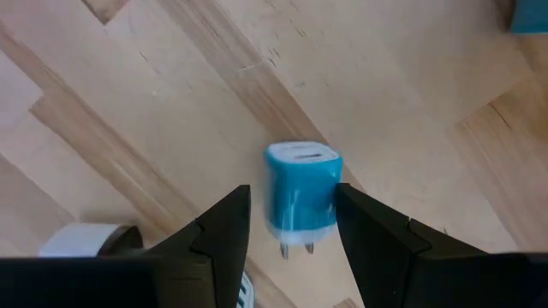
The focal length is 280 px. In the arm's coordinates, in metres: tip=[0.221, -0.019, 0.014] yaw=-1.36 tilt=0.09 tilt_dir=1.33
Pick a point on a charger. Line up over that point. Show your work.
Charger: pixel (301, 188)
Spot straight below the gripper: (299, 198)
Gap right in the picture: about 0.001 m
Gap up in the picture: about 0.004 m
Picture right, in the arm's axes = (cos(yaw), sin(yaw)) = (cos(-1.36), sin(-1.36)) = (0.209, -0.978)
Picture up, in the arm's axes = (-sin(yaw), cos(yaw)) = (0.978, 0.209)
Move = gap right * picture right + gap up * picture up = 0.001 * (0.209, -0.978) + 0.004 * (0.978, 0.209) = (0.004, 0.000) m
New position = tip + move = (0.221, -0.019) + (0.004, 0.000) = (0.225, -0.019) m
Length of the move = sqrt(0.004^2 + 0.000^2) = 0.004 m
Already lined up (within 0.02 m)? 0.004 < 0.02, so yes
